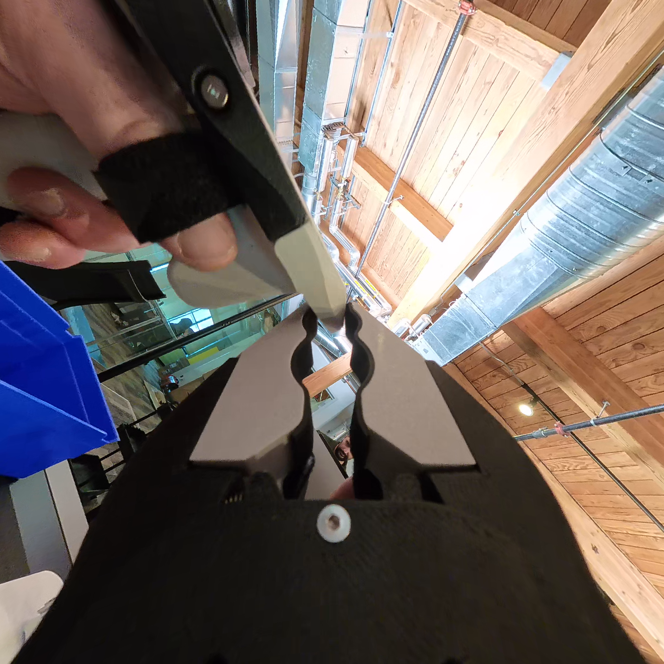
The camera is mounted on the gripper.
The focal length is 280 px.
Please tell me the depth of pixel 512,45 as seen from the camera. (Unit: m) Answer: roughly 1.592 metres
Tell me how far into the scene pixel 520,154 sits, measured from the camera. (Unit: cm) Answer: roughly 155.1 centimetres
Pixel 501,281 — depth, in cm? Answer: roughly 165.3 centimetres
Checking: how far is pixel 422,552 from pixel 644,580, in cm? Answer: roughly 452.5 centimetres
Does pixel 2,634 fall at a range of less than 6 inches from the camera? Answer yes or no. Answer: no
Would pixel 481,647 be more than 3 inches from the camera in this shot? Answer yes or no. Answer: no
